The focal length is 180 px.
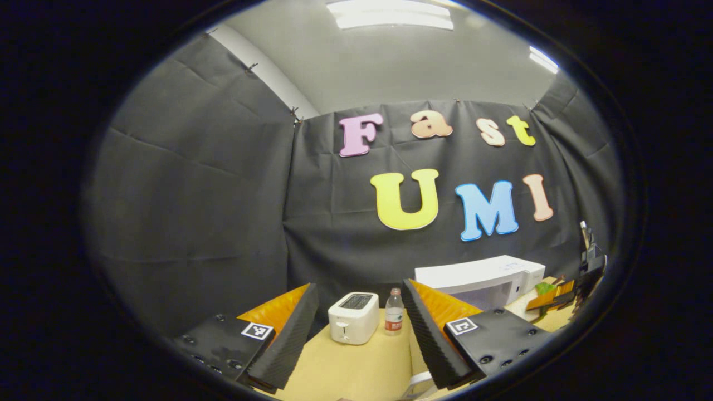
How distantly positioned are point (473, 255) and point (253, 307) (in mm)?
1046

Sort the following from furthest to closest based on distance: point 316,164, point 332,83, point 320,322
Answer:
point 332,83 → point 316,164 → point 320,322

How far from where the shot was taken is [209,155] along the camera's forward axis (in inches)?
20.56

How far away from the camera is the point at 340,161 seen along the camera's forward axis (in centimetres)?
101.6

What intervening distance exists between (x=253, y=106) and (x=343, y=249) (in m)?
1.044

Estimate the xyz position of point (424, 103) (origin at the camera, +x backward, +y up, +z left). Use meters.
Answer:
(-1.047, 0.824, -0.494)

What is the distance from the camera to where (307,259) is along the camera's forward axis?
86.7cm

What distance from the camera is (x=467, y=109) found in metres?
0.928

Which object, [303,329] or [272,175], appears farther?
[272,175]

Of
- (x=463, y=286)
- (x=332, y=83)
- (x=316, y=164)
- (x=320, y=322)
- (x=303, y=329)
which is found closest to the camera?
(x=303, y=329)

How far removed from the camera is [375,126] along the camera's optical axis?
105.6 centimetres

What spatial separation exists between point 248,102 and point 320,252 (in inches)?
40.68

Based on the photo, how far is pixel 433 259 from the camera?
28.79 inches

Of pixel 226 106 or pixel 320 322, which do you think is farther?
pixel 320 322

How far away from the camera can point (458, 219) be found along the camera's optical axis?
0.754 meters

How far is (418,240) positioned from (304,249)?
0.577m

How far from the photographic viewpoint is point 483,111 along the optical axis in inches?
34.98

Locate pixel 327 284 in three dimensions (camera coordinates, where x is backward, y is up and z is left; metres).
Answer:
(-0.815, -0.470, 0.150)

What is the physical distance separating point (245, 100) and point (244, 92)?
0.069m

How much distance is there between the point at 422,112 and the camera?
101.1 cm

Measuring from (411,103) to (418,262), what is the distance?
1.197 meters

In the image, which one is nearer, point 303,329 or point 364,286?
point 303,329

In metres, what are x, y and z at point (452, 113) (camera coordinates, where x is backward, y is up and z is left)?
(-0.954, 0.698, -0.656)
